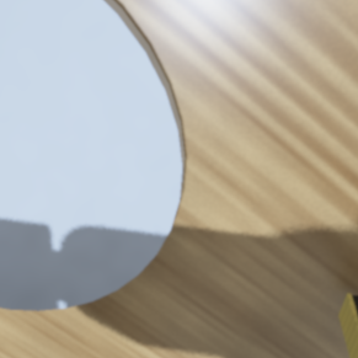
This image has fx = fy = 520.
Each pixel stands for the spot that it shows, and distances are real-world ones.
pixel (68, 220) to pixel (305, 37) dist: 2.8 inches
pixel (8, 123) range from camera: 4.7 inches
3D distance between pixel (8, 123) and pixel (61, 94): 0.6 inches
pixel (203, 294) z-depth: 5.6 inches
farthest of pixel (61, 94) and pixel (31, 225): Pixel (31, 225)
which farther pixel (47, 328) or pixel (305, 37): Pixel (47, 328)
est. distance pixel (47, 328) to pixel (31, 225): 1.7 inches
depth at pixel (68, 220): 5.1 inches
